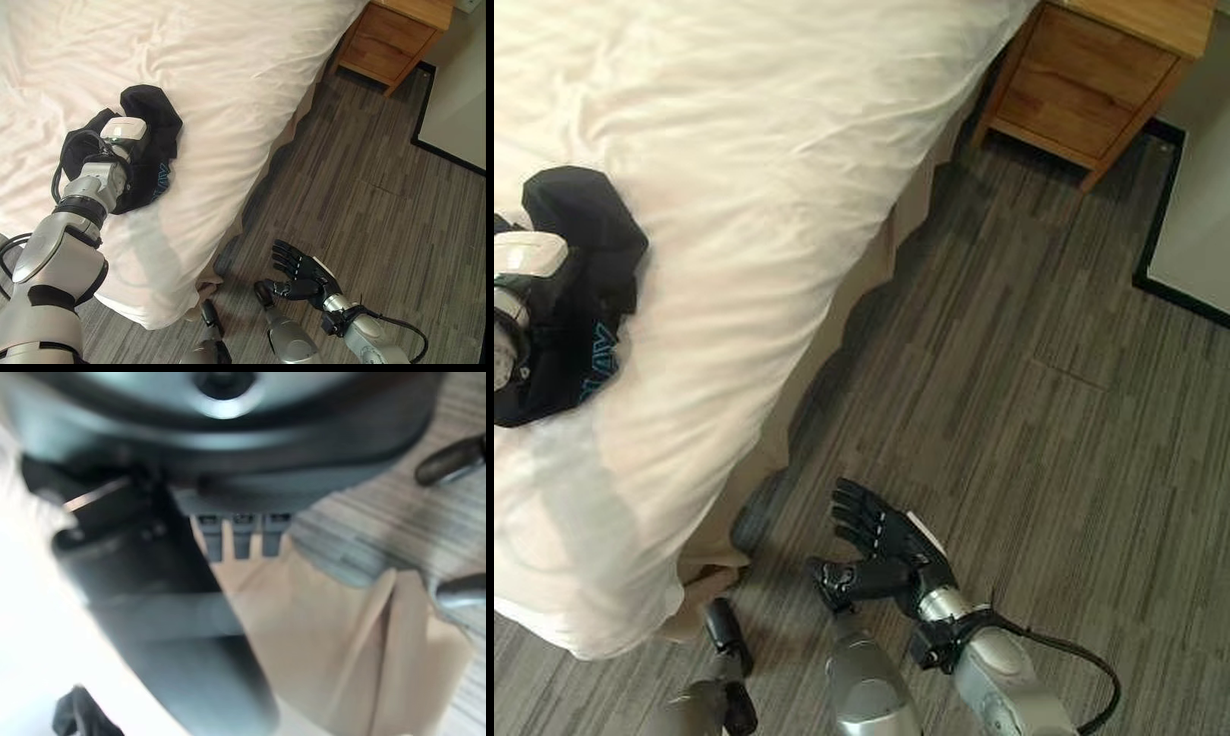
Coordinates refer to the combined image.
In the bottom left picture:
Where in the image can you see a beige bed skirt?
(319, 629)

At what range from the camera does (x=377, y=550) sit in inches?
23.85

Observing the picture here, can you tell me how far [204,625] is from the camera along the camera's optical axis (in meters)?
0.074

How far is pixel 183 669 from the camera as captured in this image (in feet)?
0.262

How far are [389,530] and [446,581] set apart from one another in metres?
0.170

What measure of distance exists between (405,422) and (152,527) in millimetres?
77

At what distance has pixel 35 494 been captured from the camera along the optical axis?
0.061m

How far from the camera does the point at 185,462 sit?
52mm

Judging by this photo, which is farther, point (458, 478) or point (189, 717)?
point (458, 478)

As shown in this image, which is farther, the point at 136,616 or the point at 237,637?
the point at 237,637

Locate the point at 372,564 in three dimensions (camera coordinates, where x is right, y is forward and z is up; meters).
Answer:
(0.355, 0.624, -0.006)

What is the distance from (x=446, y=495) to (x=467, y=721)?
595 mm

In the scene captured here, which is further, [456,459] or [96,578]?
[456,459]

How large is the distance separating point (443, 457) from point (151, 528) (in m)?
0.626

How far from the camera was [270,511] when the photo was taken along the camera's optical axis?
0.091 metres

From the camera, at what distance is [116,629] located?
6.8 cm

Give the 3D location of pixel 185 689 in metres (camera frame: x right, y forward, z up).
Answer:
(-0.021, 0.085, -0.047)

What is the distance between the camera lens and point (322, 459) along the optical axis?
0.222 feet
